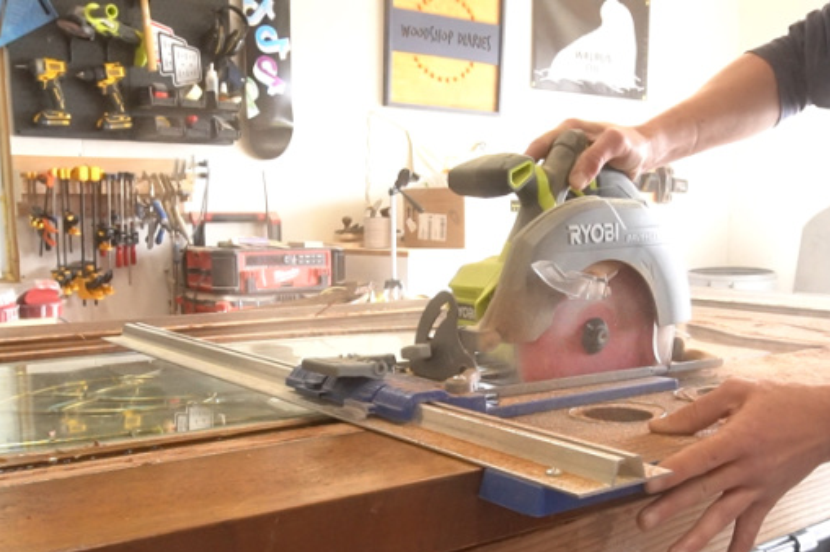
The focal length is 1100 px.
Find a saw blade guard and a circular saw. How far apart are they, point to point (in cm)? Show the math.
Saw blade guard: pixel (579, 253), depth ≈ 106.5 cm
Circular saw: pixel (569, 271), depth ≈ 105.3 cm
Gap across the image ≈ 2.1 cm
Depth gap = 106.5 - 105.3 = 1.2 cm
Distance = √(gap across the image² + depth gap²) = √(2.1² + 1.2²) = 2.4 cm
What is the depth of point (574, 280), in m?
1.04
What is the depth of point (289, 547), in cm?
73.8
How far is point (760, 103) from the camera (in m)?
1.30
